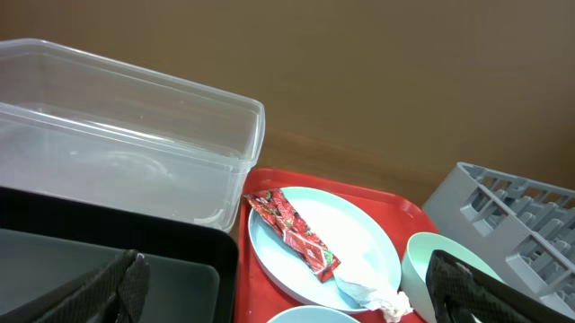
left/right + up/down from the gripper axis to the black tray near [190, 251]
Left: 9.4 cm / down: 13.1 cm.
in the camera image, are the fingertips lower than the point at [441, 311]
No.
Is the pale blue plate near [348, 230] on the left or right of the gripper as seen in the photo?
Right.
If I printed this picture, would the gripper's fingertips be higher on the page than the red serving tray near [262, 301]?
Yes.
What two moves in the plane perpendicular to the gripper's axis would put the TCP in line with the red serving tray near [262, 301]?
Left: 2.3 cm / down: 16.5 cm.
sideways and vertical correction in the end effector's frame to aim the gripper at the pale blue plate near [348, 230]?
Right: 8.2 cm / down: 18.4 cm.
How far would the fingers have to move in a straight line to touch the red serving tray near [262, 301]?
20.3 cm.
